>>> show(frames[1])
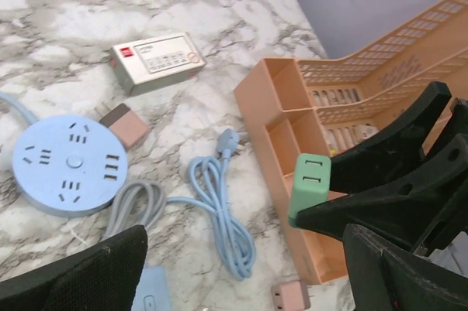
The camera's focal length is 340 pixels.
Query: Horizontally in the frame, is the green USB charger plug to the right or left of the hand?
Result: Right.
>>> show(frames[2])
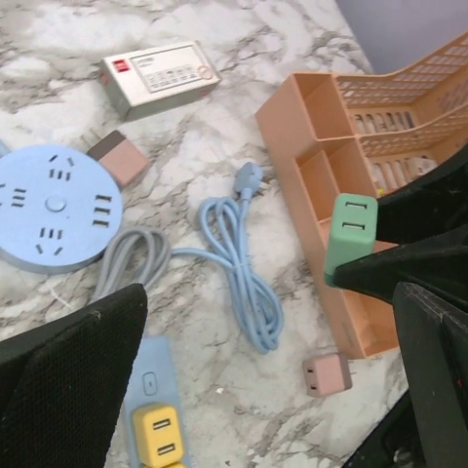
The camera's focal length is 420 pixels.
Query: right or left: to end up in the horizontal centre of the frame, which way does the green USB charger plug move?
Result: Left.
